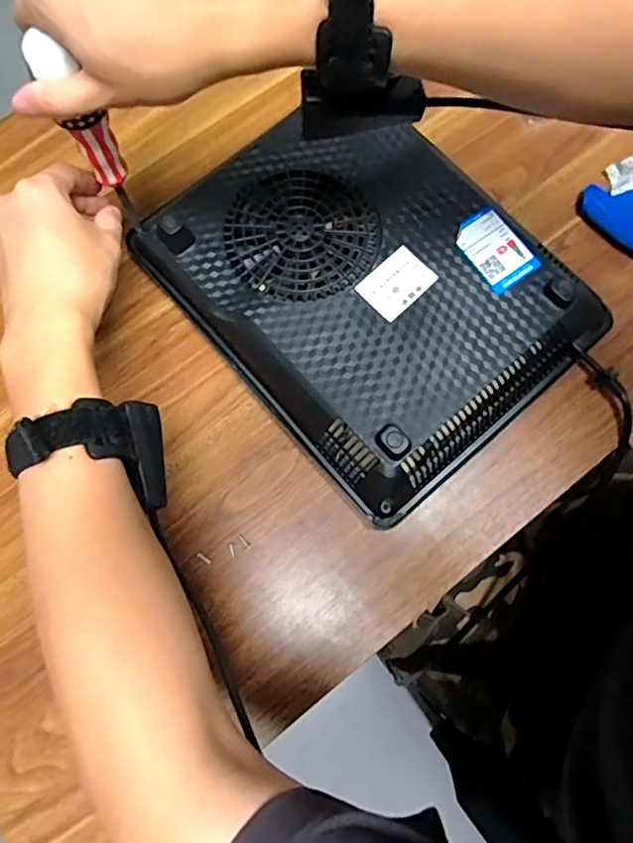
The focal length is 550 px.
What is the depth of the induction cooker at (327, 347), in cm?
46.0
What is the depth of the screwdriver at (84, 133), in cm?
38.4
